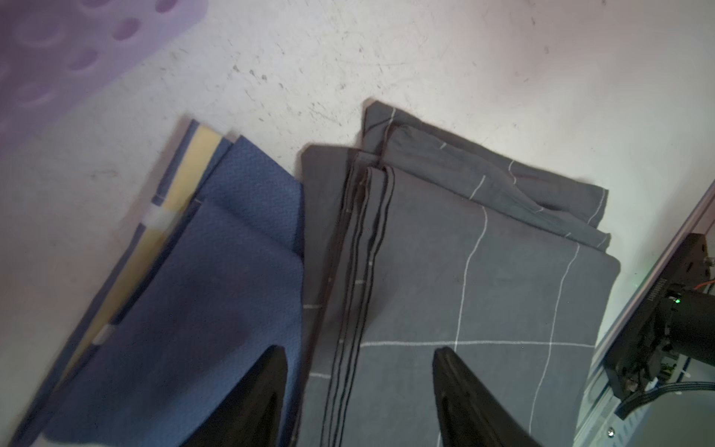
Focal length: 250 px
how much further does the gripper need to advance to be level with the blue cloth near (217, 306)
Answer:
1.9 centimetres or so.
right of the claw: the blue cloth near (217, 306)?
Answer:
No.
